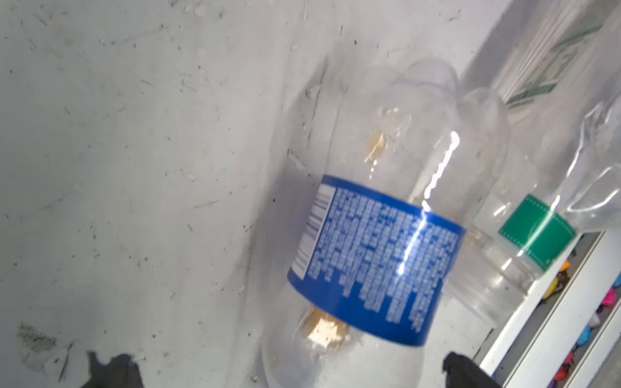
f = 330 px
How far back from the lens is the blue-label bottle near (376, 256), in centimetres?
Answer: Close to 10.6 cm.
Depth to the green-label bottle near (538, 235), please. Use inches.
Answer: That's 5.1 in.
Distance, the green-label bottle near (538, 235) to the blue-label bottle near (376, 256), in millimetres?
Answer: ~69 mm
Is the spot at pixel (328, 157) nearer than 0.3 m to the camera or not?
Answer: Yes
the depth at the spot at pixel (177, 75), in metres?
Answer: About 0.153 m from the camera.
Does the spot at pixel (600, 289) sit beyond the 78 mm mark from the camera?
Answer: Yes
